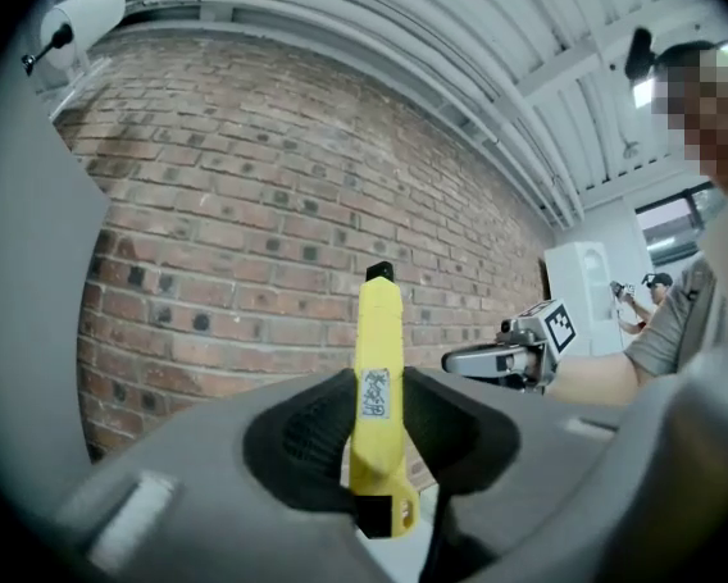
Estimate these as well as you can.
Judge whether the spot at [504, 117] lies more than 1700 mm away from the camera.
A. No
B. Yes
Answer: A.
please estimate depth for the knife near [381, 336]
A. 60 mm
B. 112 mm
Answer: B.
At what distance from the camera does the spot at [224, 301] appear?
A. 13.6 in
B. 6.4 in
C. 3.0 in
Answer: A.
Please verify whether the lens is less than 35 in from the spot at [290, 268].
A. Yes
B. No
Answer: A.
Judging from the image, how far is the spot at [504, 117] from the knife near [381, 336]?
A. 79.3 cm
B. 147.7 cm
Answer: B.
